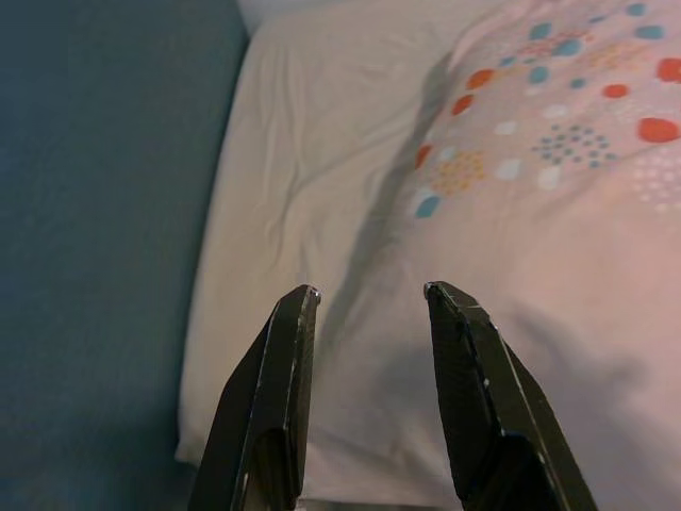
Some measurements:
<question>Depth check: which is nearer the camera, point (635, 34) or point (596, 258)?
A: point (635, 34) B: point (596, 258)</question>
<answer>B</answer>
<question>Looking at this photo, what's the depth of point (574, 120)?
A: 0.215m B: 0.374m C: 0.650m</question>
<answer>B</answer>
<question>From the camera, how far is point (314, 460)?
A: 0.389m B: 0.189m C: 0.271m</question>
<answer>A</answer>
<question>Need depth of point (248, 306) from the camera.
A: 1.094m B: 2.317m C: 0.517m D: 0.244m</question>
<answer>C</answer>
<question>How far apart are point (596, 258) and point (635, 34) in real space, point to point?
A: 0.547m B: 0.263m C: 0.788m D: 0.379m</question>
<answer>B</answer>
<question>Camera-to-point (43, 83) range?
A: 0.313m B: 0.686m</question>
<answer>A</answer>
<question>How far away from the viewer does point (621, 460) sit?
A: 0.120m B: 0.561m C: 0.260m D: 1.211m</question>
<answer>C</answer>
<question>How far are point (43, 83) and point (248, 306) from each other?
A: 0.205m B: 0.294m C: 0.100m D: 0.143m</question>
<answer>B</answer>
